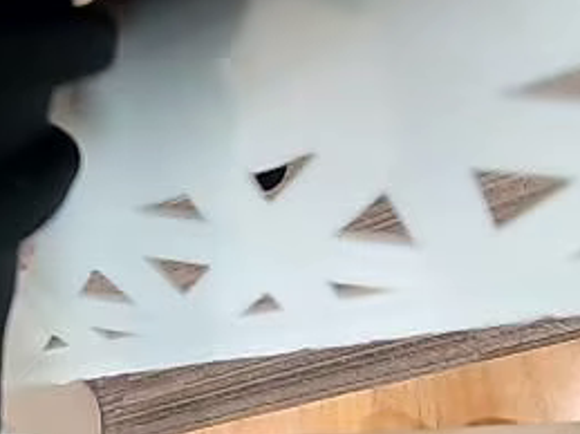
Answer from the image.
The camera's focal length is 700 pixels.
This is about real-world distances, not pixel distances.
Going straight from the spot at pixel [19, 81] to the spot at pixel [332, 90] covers 2.0 inches.
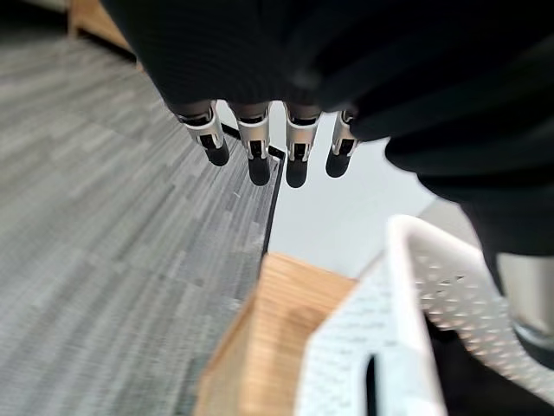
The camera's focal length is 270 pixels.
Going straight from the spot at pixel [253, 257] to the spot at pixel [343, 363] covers 26.3 inches.
